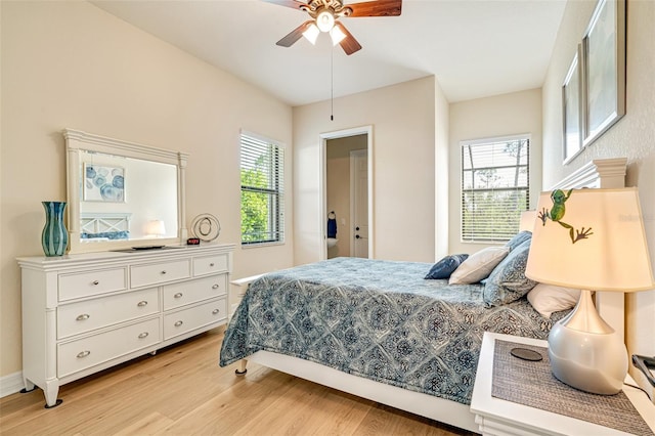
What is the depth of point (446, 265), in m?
2.148
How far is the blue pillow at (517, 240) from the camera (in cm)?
211.4
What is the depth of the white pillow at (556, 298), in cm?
141.2
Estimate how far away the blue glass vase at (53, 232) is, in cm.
216.0
